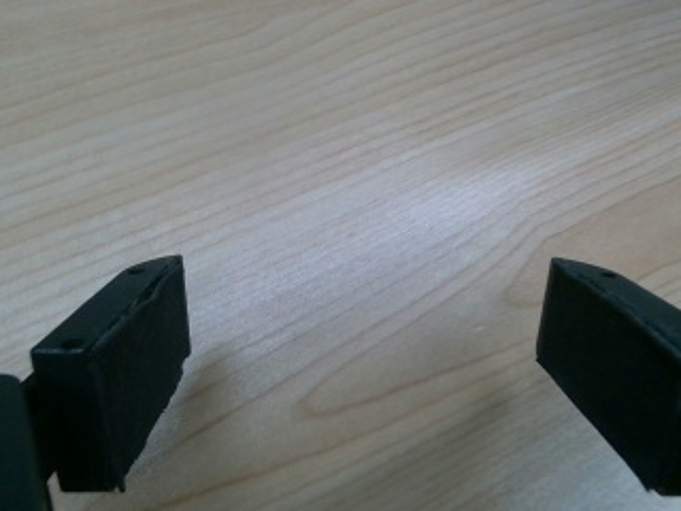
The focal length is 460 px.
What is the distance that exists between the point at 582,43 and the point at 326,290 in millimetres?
140

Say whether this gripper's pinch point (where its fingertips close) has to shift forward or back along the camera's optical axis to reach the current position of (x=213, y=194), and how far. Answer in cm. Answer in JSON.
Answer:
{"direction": "forward", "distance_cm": 1.8}

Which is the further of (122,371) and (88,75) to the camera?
(88,75)

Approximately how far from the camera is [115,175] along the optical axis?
132mm

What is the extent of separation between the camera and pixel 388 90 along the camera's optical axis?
0.157m

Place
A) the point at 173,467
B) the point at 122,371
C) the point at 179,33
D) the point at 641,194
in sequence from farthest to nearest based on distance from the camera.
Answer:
the point at 179,33
the point at 641,194
the point at 173,467
the point at 122,371

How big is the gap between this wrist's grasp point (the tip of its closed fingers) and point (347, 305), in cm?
0.8

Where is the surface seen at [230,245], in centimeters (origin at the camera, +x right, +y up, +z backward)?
(-3.0, 0.3, -12.5)

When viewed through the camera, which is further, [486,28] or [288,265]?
[486,28]

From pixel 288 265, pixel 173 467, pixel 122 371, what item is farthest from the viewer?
pixel 288 265

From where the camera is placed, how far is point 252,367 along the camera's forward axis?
11.0 centimetres

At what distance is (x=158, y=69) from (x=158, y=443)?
0.396 feet

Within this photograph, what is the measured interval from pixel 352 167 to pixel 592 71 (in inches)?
3.92

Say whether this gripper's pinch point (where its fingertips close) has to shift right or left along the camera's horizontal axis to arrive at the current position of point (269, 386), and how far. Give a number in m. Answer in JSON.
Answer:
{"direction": "left", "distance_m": 0.021}

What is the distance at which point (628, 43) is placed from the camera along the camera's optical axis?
17.7 centimetres

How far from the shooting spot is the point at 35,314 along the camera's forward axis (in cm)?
11.1

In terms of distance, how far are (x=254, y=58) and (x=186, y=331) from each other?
10.1cm

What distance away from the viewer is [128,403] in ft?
0.232

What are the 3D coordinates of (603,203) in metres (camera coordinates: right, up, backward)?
(0.078, 0.016, -0.140)

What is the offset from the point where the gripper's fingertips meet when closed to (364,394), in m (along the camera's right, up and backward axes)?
(0.001, -0.025, 0.005)

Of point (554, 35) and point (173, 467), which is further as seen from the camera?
point (554, 35)

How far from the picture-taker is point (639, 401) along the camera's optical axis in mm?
71

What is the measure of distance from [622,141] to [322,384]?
125mm

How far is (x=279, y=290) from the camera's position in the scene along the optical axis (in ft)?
0.392

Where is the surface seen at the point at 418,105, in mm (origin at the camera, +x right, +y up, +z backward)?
(26, 50, -155)

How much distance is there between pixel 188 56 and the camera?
0.520 feet

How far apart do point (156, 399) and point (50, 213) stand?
0.250 feet
